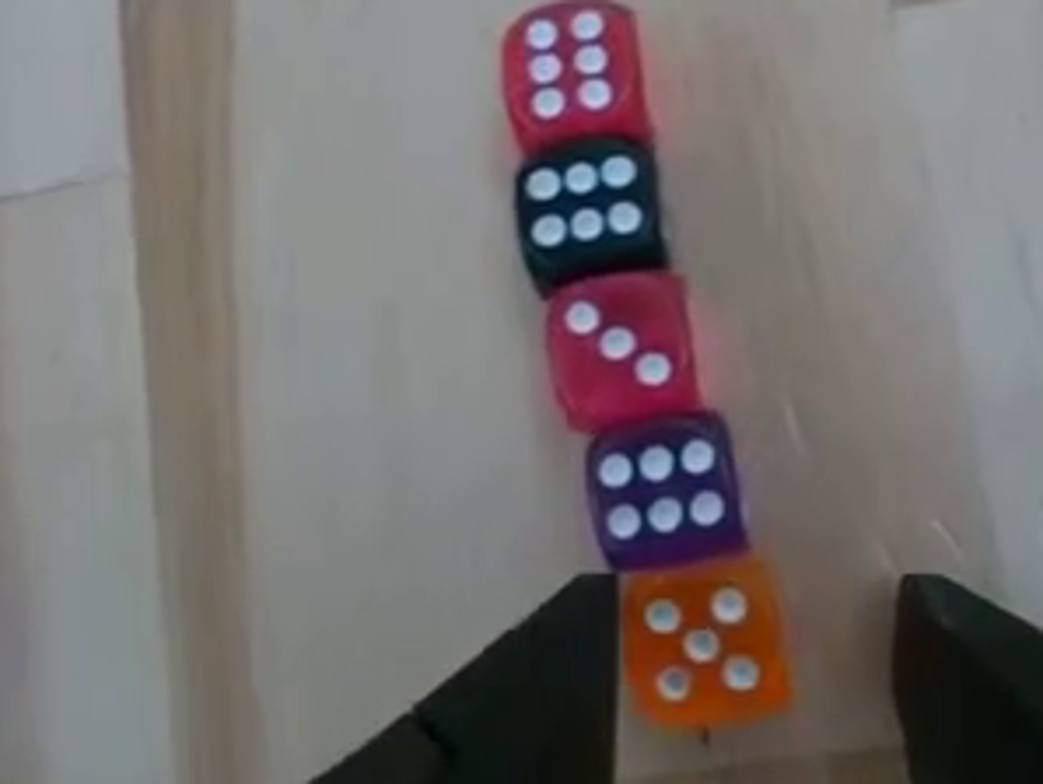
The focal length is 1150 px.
[request] If you index the photo as a matrix with rows counted from the top, does the red die at (x=617, y=316) sit in a later row than the orange tiny die at (x=701, y=614)?
[reply] no
[request] For someone facing the lens head-on, which arm, left or right, would have to reach across their body to touch the orange tiny die at (x=701, y=614)?
[reply] right
